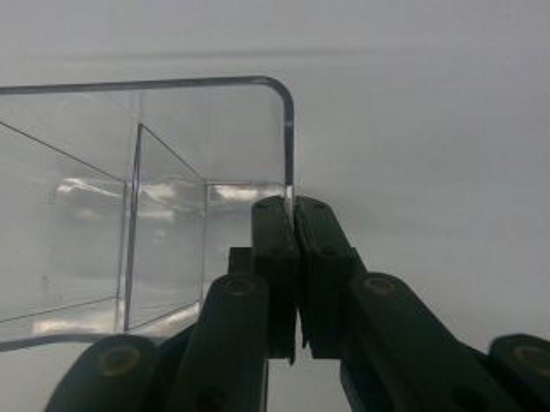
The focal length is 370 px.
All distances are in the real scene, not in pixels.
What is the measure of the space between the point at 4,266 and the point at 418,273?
0.221 metres

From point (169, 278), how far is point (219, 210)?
0.147ft

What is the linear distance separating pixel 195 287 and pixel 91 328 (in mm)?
64

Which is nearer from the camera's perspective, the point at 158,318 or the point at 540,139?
the point at 540,139

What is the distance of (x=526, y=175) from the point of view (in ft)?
0.532

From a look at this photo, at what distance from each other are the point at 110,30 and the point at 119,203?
92mm

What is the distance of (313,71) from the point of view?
0.571 feet

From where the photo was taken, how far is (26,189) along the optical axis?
7.97 inches

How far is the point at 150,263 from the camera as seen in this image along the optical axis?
0.641ft

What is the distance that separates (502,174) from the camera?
6.44 inches

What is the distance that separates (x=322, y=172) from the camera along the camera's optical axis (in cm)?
17.6

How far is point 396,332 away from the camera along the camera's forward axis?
0.061 m

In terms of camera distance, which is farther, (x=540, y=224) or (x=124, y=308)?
(x=124, y=308)

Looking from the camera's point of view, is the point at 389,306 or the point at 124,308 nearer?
the point at 389,306

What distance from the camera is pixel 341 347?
0.079m

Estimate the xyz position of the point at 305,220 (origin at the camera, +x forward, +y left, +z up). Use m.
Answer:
(0.093, -0.007, -0.004)

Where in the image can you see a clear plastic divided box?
(62, 239)

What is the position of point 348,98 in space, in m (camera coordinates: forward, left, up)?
(0.172, -0.033, 0.049)
